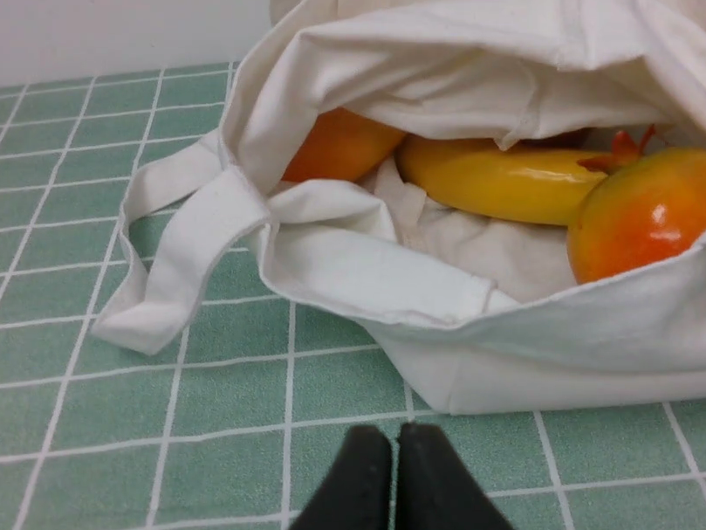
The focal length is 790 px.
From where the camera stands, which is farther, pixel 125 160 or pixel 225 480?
pixel 125 160

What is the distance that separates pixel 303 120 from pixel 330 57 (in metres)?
0.03

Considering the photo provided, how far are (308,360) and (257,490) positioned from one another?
67 millimetres

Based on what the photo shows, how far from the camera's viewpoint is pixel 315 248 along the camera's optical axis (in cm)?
31.3

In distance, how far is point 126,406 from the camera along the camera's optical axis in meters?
0.34

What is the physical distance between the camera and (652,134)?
0.34 metres

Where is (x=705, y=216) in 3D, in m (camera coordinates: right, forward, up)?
(0.124, 0.274, 0.017)

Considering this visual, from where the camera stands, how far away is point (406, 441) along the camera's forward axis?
10.9 cm

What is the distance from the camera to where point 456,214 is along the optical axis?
0.40m

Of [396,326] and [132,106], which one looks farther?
[132,106]

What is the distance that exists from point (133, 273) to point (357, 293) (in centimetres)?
13.5

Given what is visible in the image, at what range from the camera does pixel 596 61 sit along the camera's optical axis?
0.29 m

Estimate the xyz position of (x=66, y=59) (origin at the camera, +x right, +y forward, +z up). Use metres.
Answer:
(-0.202, 0.571, 0.145)

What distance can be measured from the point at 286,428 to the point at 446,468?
22.8 centimetres

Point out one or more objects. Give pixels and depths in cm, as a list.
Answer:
- bag (600, 347): 25.7 cm

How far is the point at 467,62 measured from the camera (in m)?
0.32

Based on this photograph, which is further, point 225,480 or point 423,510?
point 225,480

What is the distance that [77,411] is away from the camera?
341mm
